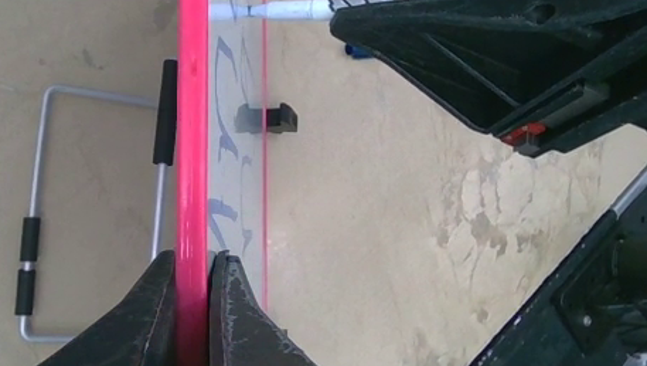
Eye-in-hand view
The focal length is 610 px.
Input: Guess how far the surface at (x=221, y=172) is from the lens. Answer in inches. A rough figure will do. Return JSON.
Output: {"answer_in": 6}
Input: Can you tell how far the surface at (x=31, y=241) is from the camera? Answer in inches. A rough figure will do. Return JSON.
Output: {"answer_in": 13}
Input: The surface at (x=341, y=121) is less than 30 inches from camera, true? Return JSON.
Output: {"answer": true}
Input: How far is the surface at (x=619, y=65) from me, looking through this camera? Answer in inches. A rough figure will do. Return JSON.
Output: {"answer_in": 9}
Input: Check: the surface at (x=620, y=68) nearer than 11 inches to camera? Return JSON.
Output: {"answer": true}
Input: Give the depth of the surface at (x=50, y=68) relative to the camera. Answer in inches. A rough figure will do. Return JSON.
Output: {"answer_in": 14}
